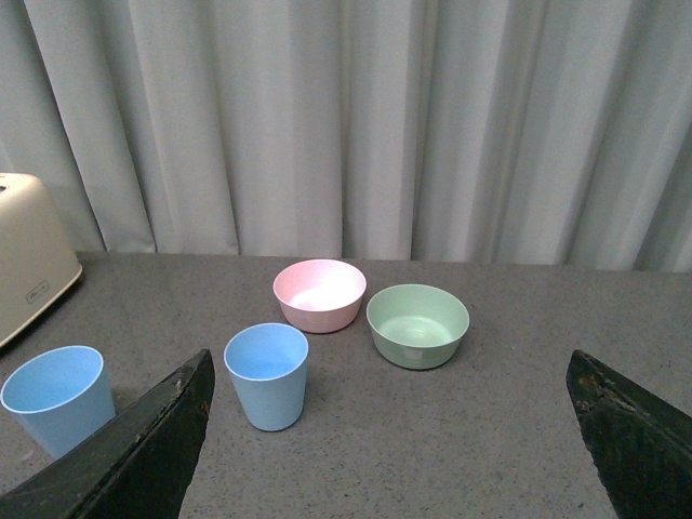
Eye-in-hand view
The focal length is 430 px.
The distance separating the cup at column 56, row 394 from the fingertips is 41 cm.
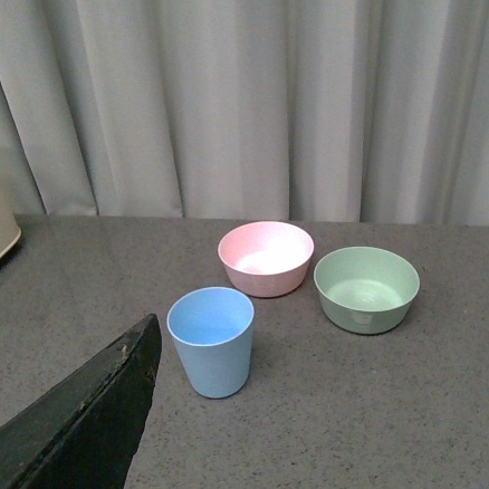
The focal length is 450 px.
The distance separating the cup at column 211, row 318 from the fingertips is 36 cm.
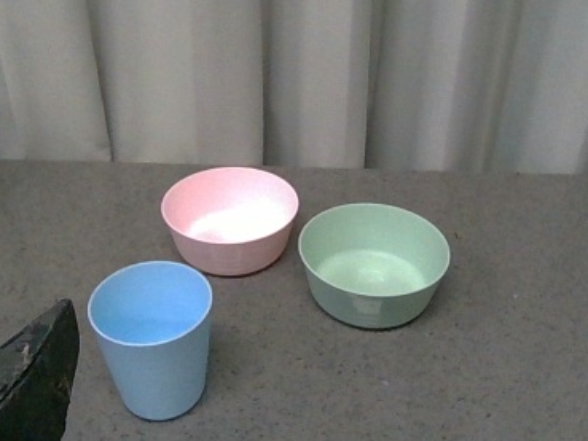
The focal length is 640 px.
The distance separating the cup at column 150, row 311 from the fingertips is 36 cm.
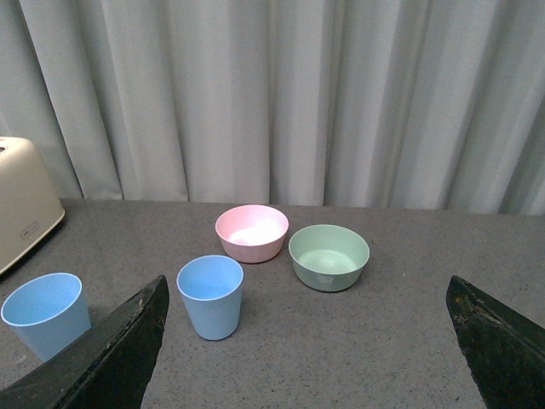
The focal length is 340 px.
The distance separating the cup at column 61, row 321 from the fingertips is 35 cm.
